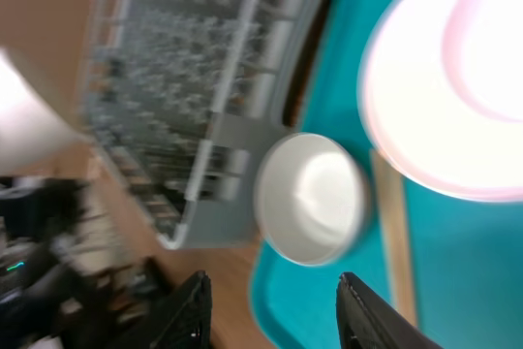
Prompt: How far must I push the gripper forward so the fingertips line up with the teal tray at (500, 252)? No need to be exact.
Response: 109 millimeters

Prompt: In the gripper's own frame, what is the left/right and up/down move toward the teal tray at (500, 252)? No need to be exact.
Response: Right by 163 millimeters, down by 74 millimeters

